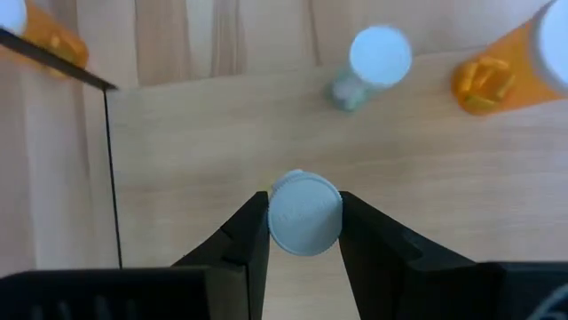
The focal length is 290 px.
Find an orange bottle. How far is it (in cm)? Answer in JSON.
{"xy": [511, 78], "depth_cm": 13.9}
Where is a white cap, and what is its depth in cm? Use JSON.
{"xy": [382, 52], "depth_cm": 12.1}
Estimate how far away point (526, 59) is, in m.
0.125
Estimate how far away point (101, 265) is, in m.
0.219
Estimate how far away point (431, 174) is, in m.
0.181
